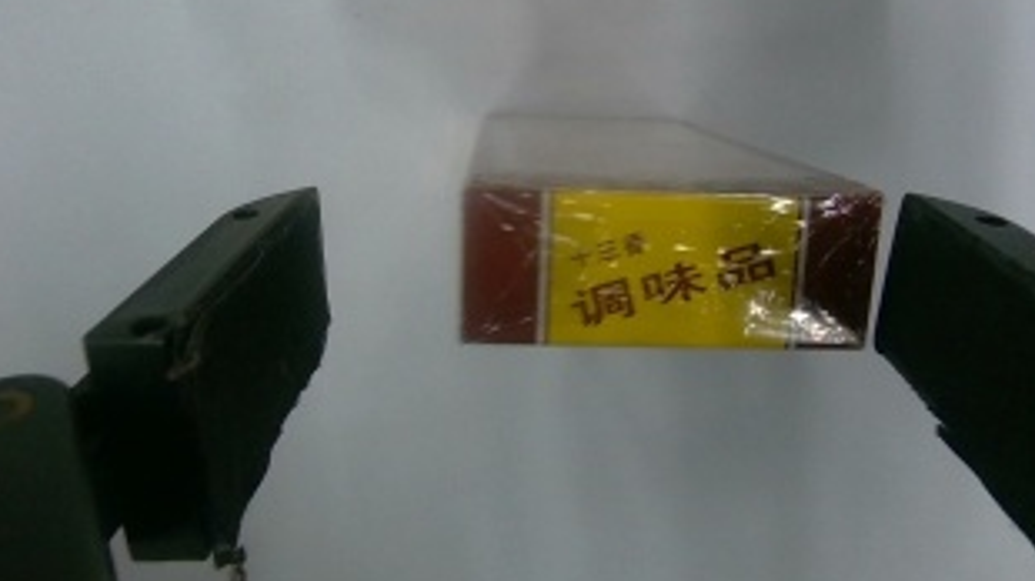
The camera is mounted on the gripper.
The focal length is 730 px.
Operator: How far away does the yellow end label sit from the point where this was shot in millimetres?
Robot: 100
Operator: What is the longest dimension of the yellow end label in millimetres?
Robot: 32
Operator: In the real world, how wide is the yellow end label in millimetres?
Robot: 21
